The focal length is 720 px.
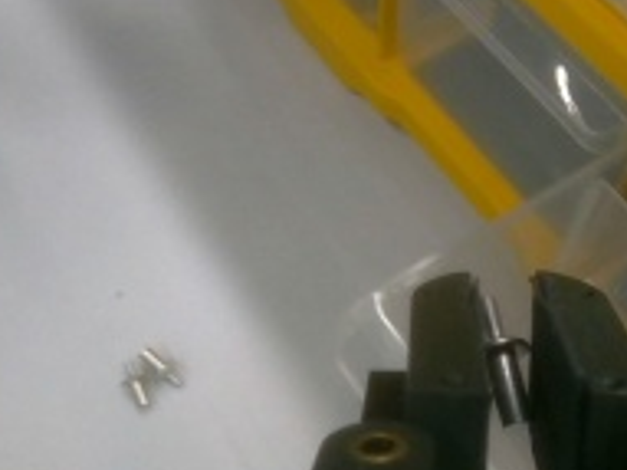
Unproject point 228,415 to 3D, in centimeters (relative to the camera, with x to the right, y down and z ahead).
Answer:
(-2.9, 6.3, 25.2)

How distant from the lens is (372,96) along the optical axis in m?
0.301

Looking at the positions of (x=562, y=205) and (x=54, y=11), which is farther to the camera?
(x=54, y=11)

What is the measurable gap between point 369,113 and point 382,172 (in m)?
0.032

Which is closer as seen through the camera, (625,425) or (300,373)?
(625,425)

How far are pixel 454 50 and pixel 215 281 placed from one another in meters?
0.124

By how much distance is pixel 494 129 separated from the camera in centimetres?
26.2

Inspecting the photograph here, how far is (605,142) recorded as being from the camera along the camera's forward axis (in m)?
0.183

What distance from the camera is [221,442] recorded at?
9.73 inches

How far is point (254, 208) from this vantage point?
295 millimetres

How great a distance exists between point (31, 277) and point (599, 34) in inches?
8.53

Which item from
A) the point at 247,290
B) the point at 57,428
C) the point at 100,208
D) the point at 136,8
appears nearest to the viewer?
the point at 57,428

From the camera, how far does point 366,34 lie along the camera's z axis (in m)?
0.305

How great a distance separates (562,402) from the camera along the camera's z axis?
0.077 meters

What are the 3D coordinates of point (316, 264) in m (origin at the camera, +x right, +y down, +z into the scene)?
(0.002, 0.012, 0.280)

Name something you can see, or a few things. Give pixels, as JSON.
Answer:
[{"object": "small dark screw", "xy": [507, 379]}]

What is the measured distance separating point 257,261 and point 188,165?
5.4 centimetres

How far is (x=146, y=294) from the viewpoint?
0.278m
